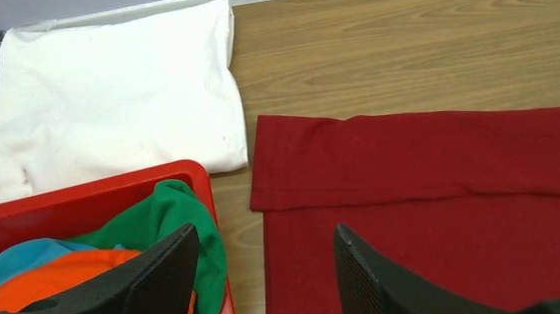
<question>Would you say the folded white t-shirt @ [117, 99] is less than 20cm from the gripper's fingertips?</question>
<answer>No</answer>
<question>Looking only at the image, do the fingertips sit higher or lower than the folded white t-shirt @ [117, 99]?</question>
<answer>Lower</answer>
